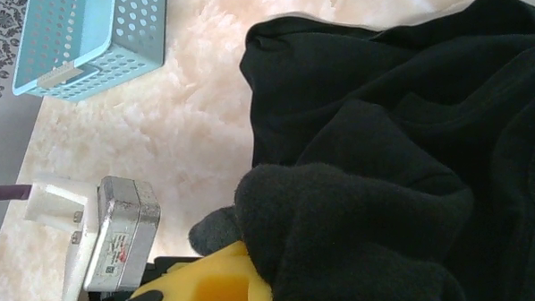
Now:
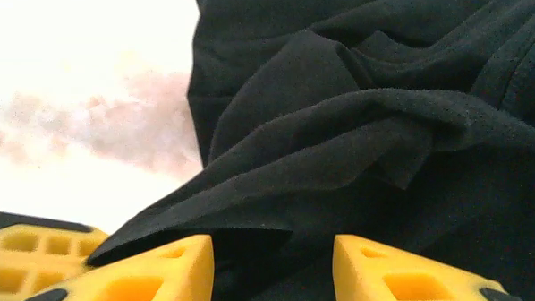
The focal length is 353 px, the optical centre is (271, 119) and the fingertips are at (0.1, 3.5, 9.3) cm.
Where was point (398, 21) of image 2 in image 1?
[429, 80]
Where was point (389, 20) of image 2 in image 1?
[420, 80]
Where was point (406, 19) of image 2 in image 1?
[436, 77]
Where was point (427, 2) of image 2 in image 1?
[453, 59]
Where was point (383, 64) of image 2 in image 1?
[416, 125]
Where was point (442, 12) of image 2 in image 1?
[470, 65]
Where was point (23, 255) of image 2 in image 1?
out of view
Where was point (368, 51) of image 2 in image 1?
[403, 114]
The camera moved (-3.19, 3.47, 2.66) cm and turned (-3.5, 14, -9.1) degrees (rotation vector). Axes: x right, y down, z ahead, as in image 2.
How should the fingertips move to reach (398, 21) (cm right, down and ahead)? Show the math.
Same point in image 1: (429, 80)
Lens distortion: small
Corrected for the turn = (429, 80) rotated by (3.5, -14, 9.1) degrees = (340, 79)
Parallax in x = 340 − 398 = -58 px
Pixels from centre = 340 − 271 = 69 px
Depth = (focal length × move right − pixels from centre × move ahead) / parallax = (353 × (-3.19) − 69 × 2.66) / (-58) = (-1126.07 − 183.54) / (-58) = -1309.61 / (-58) = 22.6 cm
Right of the camera = (x − centre x) × depth / focal length = (398 − 271) × 22.6 / 353 = 8.1 cm
Down from the camera = (y − centre y) × depth / focal length = (21 − 119) × 22.6 / 353 = -6.3 cm
Offset = (right, down, depth) − fingertips = (8.1, -6.3, 22.6) − (0.1, 3.5, 9.3) = (8.0, -9.8, 13.3) cm
Would the fingertips close on that exact spot? no
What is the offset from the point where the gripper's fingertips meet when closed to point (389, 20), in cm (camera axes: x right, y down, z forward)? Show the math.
Same point in image 1: (420, 80)
Lens distortion: small
Corrected for the turn = (420, 80) rotated by (3.5, -14, 9.1) degrees = (333, 78)
Parallax in y = 78 − 20 = 58 px
Pixels from centre = 78 − 119 = -41 px
Depth = (focal length × move down − pixels from centre × move ahead) / parallax = (353 × 3.47 − (-41) × 2.66) / 58 = (1224.91 − (-109.06)) / 58 = 1333.97 / 58 = 23.0 cm
Right of the camera = (x − centre x) × depth / focal length = (389 − 271) × 23.0 / 353 = 7.7 cm
Down from the camera = (y − centre y) × depth / focal length = (20 − 119) × 23.0 / 353 = -6.5 cm
Offset = (right, down, depth) − fingertips = (7.7, -6.5, 23.0) − (0.1, 3.5, 9.3) = (7.6, -10.0, 13.7) cm
Would the fingertips close on that exact spot? no
